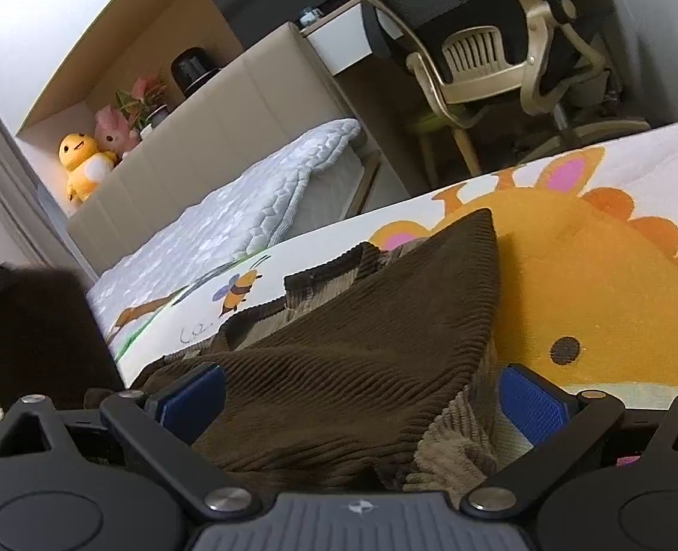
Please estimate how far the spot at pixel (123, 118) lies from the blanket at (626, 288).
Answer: About 234.4 centimetres, straight-line.
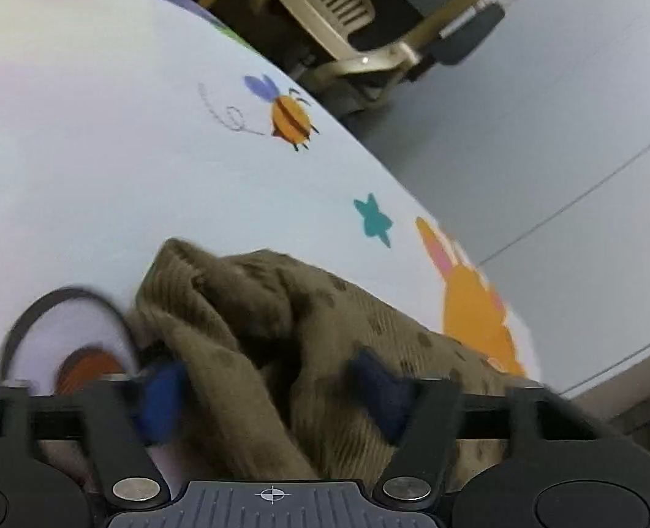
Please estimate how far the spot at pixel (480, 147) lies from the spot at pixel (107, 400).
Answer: About 125.3 centimetres, straight-line.
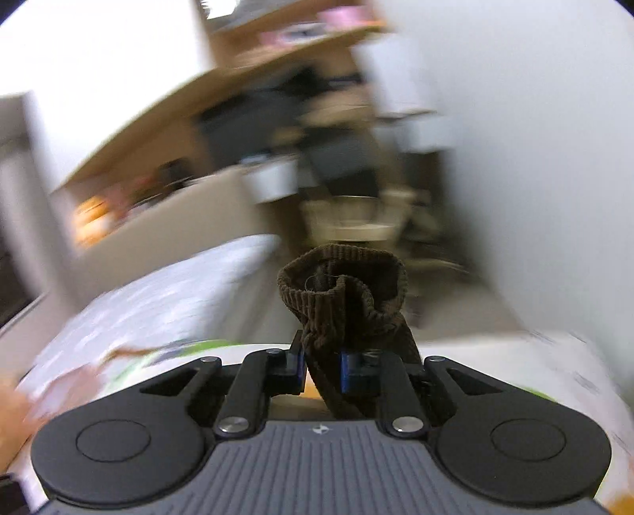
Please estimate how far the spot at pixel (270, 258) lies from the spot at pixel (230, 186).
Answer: About 38.4 centimetres, straight-line.
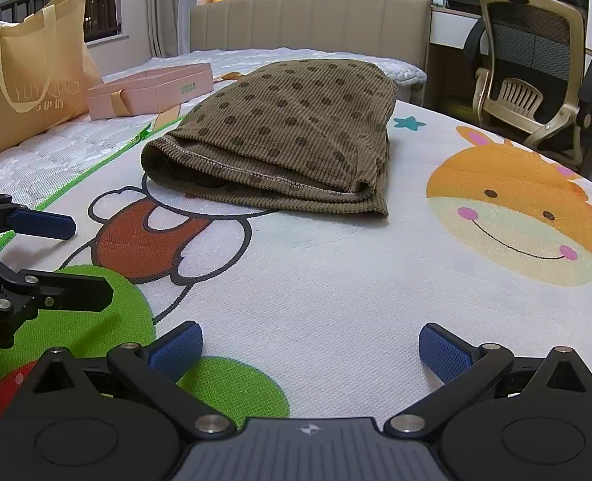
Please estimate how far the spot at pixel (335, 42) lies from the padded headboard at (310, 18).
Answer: About 19.1 centimetres, straight-line.
